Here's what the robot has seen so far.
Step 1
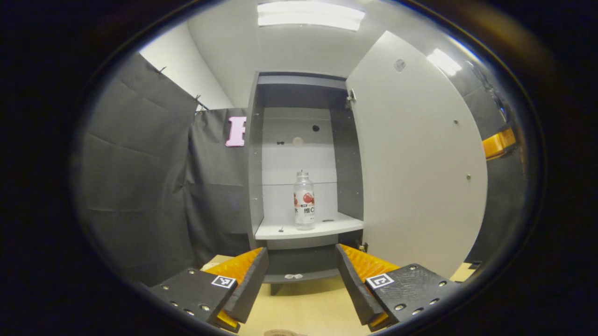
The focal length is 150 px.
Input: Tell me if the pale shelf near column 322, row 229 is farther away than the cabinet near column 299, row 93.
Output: nope
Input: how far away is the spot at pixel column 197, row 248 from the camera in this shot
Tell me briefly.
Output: Estimated at 89.1 cm.
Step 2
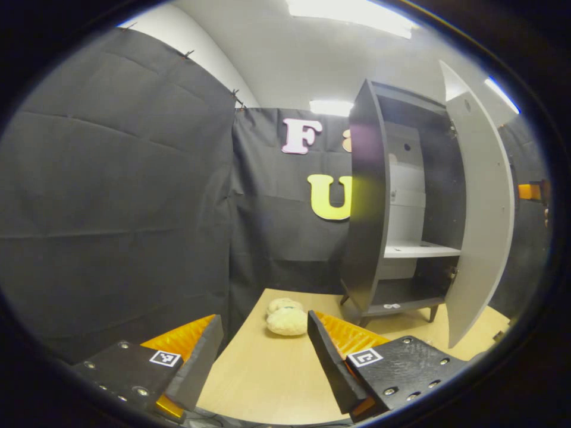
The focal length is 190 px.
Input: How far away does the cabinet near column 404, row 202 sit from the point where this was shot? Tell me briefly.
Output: Maybe 38.5 cm.
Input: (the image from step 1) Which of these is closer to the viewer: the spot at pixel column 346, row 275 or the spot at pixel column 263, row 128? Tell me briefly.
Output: The spot at pixel column 346, row 275, I think.
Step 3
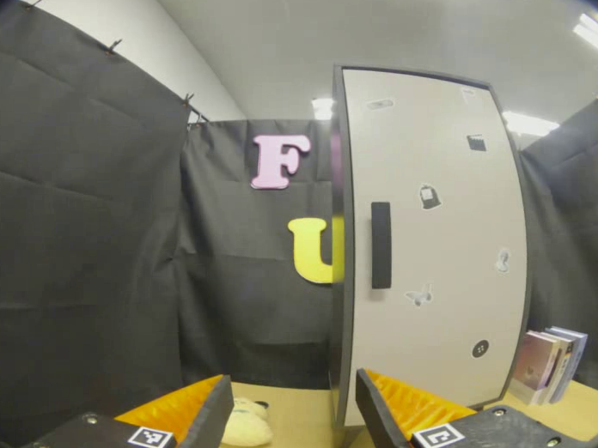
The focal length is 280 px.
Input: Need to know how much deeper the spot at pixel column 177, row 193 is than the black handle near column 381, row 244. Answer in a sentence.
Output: The spot at pixel column 177, row 193 is farther by 72.8 cm.
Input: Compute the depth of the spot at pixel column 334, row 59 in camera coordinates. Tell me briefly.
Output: Maybe 229.7 cm.
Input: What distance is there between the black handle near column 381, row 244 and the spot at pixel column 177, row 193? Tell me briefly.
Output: Looks like 106.6 cm.
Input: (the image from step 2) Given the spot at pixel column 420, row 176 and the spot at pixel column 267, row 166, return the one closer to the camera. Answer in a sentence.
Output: The nearer one is the spot at pixel column 420, row 176.
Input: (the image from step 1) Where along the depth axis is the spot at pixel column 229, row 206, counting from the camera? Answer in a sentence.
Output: The camera is 105.0 cm from the spot at pixel column 229, row 206.
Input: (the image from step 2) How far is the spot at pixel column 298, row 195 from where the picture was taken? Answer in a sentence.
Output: That's 91.9 cm.
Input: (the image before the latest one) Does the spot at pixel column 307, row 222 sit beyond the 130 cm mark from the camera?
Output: nope
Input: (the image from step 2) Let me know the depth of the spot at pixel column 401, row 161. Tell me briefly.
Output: Estimated at 37.8 cm.
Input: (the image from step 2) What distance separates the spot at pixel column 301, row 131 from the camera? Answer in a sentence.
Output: The depth is 93.8 cm.
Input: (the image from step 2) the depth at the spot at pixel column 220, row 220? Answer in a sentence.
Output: The depth is 86.2 cm.
